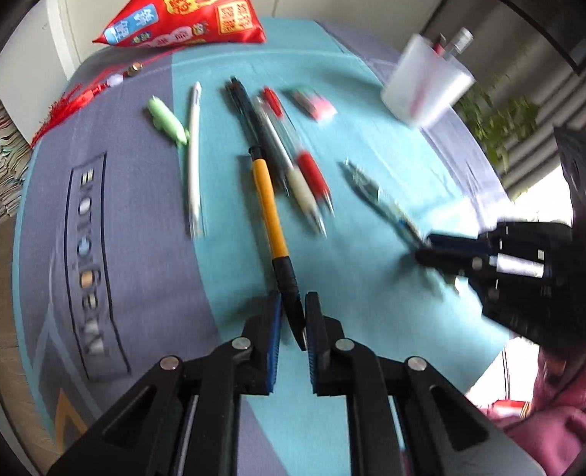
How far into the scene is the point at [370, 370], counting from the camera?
63mm
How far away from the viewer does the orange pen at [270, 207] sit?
138mm
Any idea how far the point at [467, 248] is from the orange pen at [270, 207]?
140mm
